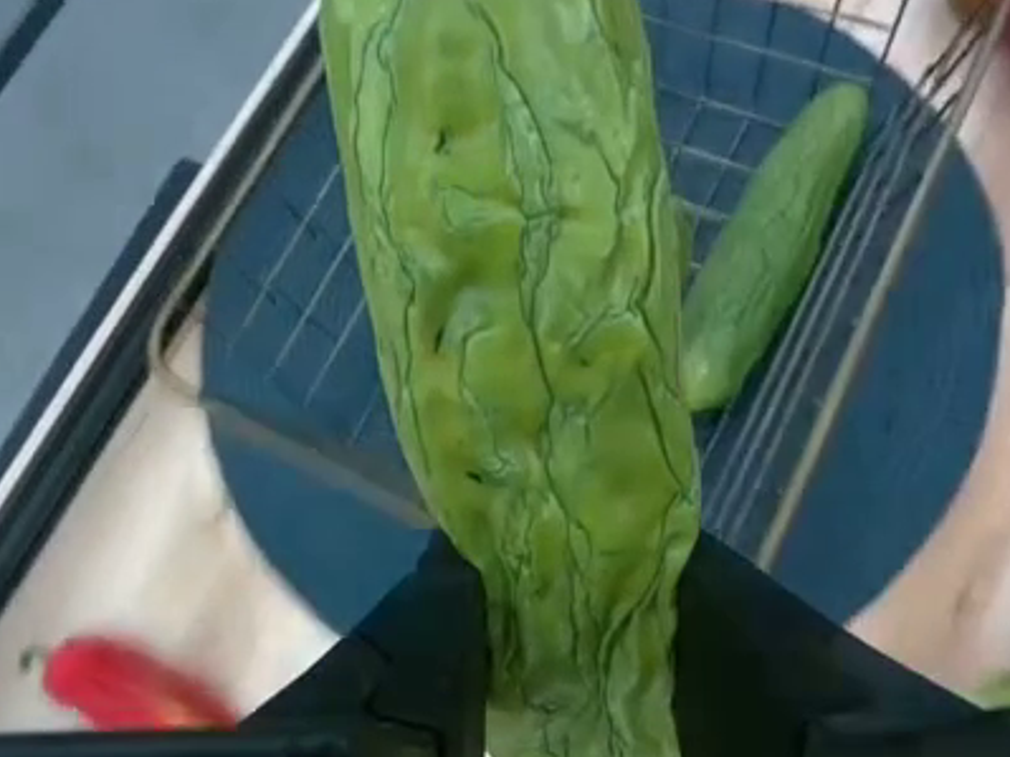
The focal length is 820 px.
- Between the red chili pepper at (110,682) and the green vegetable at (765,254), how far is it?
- 13.4in
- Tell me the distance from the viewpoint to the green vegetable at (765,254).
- 13.8in
